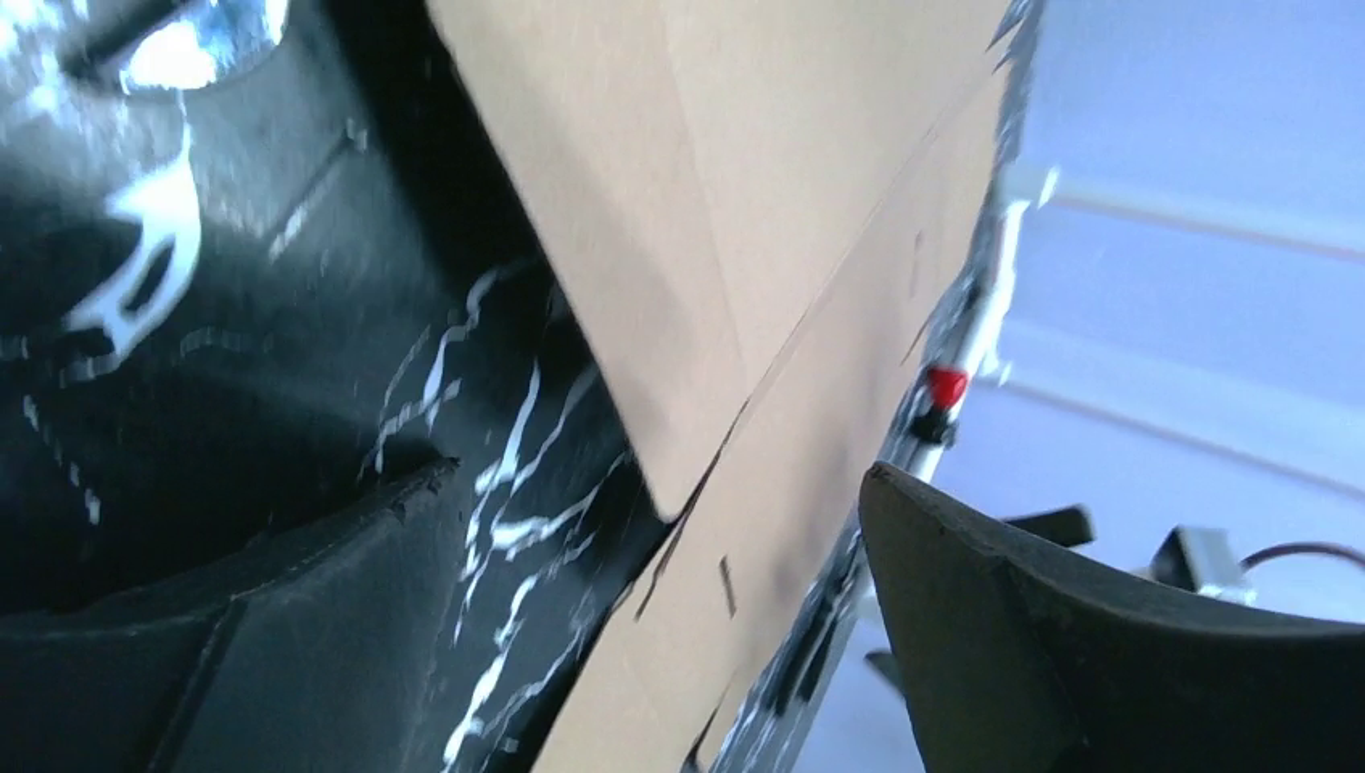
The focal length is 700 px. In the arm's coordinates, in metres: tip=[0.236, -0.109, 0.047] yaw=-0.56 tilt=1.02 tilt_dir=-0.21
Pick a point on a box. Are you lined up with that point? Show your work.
Box: pixel (746, 140)
Where the gripper would land, going straight down: (529, 420)
Error right in the picture ≈ 0.093 m
Error up in the picture ≈ 0.047 m
Picture right, in the arm's axes = (cos(yaw), sin(yaw)) = (cos(-0.56), sin(-0.56)) = (0.847, -0.531)
Picture up, in the arm's axes = (-sin(yaw), cos(yaw)) = (0.531, 0.847)
Move = error right × picture right + error up × picture up = 0.093 × (0.847, -0.531) + 0.047 × (0.531, 0.847) = (0.104, -0.010) m
Target = tip + move = (0.236, -0.109) + (0.104, -0.010) = (0.340, -0.119) m
Distance to move = √(0.104² + (-0.010)²) = 0.104 m
Lined up (within 0.02 m)? 0.104 ≥ 0.02, so no
